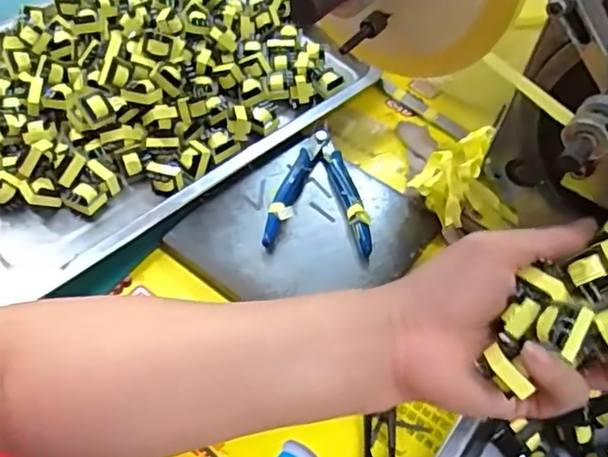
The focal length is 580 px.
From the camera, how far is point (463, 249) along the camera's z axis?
292 millimetres

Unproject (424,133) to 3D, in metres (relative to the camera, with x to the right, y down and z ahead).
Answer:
(0.103, -0.081, 0.498)

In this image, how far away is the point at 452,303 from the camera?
28.1 centimetres

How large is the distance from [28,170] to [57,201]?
0.100 feet

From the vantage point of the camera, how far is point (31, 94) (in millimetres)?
479

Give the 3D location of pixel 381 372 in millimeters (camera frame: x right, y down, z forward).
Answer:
(37, 68, 277)

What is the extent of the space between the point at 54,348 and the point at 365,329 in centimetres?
14.8

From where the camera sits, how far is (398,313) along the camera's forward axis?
0.926ft

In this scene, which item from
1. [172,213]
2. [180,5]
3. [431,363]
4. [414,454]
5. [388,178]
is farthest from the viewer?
[180,5]

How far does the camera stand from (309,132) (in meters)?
0.471

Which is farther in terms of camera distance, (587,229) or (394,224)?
(394,224)

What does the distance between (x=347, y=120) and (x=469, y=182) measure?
0.154 metres

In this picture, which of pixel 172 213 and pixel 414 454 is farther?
pixel 172 213

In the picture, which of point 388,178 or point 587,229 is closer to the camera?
point 587,229

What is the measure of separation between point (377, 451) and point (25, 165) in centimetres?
31.6

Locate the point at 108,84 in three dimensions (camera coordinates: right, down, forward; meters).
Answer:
(-0.152, -0.112, 0.455)

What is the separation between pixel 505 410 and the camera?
275 mm

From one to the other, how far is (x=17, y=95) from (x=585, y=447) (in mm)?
489

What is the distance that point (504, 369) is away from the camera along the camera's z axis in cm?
25.9

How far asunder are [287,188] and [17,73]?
0.257 m

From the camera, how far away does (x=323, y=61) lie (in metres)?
0.525

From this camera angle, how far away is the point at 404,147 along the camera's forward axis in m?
0.486

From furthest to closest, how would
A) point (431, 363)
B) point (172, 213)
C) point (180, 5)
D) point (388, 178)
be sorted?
point (180, 5) > point (388, 178) > point (172, 213) > point (431, 363)
